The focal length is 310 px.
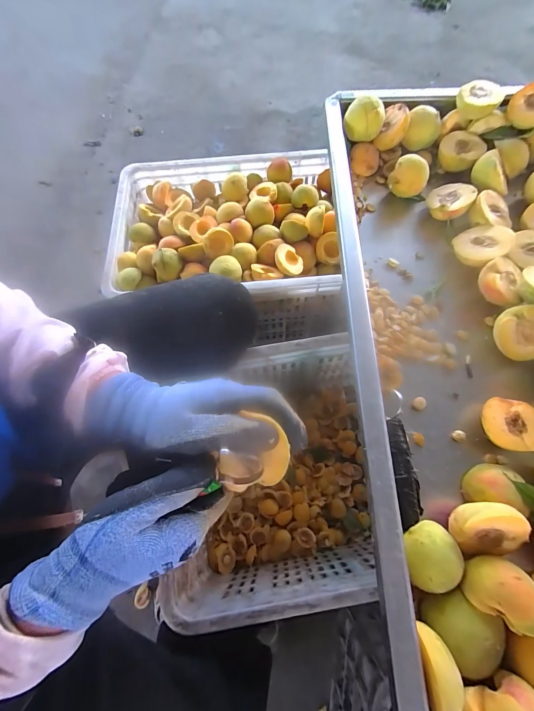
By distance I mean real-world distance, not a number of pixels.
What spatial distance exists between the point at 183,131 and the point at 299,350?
1.183m

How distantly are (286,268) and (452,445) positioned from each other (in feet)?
1.338

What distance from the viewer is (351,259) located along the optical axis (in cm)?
36.8

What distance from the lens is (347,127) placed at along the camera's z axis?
465mm

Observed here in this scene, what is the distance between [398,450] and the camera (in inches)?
11.79

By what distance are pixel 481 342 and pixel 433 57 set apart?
171.6 centimetres

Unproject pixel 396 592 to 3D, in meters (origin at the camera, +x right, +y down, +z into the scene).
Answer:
(0.100, 0.184, 0.239)

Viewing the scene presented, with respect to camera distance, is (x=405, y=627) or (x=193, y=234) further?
(x=193, y=234)

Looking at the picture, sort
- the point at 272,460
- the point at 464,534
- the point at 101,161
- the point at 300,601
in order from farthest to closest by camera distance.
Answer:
the point at 101,161 → the point at 300,601 → the point at 464,534 → the point at 272,460

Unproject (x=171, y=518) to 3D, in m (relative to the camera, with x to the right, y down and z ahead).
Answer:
(-0.065, 0.112, 0.211)

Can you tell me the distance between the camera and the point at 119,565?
0.195 metres

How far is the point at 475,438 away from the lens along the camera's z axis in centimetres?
32.8

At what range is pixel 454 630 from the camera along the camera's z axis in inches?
9.73

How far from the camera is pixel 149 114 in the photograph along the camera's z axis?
1236mm

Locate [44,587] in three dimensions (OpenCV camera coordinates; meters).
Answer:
(-0.139, 0.145, 0.193)

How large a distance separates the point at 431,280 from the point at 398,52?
1.635 meters

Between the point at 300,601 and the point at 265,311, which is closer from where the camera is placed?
the point at 300,601

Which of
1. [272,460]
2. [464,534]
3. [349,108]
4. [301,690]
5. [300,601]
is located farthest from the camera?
[301,690]

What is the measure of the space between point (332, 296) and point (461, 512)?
45.7 cm

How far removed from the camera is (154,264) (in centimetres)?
58.4

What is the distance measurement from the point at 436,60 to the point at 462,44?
0.380ft

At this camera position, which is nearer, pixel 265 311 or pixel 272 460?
pixel 272 460

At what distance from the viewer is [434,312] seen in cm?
38.3
